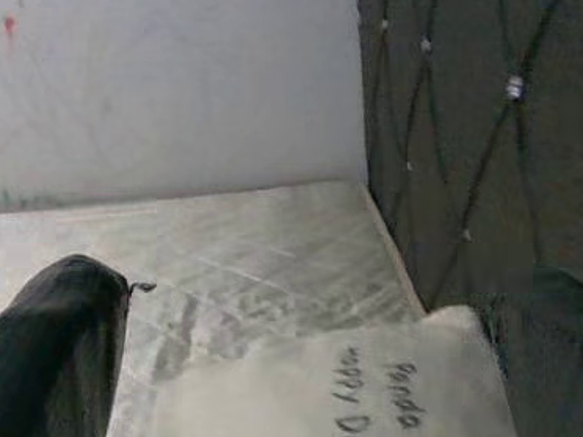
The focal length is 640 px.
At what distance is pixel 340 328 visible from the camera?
85.1 centimetres

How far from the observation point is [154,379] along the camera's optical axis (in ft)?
2.549

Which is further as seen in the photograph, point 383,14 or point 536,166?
point 383,14

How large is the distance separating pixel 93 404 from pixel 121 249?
1100 mm

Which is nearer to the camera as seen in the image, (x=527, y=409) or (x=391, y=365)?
(x=527, y=409)

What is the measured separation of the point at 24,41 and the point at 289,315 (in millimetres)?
819

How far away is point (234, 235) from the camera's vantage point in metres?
1.156

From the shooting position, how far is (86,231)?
1.246 meters

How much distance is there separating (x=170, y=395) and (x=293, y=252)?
49.4 centimetres

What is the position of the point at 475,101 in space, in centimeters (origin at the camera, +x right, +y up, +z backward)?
(16.4, 10.4, -58.7)

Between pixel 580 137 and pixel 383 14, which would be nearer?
pixel 580 137

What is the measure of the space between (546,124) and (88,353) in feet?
1.394

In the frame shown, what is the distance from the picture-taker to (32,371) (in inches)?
2.57

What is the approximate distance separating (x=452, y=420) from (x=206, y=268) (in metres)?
0.655

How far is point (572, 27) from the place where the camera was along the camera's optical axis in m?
0.402

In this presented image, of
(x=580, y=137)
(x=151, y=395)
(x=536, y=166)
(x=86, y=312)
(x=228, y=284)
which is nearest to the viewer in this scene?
(x=86, y=312)

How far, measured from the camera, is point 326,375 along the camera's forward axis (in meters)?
0.506

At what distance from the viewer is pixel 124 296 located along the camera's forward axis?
100mm

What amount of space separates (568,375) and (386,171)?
101.4cm

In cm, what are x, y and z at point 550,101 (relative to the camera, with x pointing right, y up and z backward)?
(17.1, 7.7, -43.5)

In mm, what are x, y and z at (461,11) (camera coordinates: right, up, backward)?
(157, 191, -612)

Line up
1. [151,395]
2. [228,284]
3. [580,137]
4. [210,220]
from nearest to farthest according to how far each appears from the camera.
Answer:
1. [580,137]
2. [151,395]
3. [228,284]
4. [210,220]

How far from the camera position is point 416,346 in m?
0.543
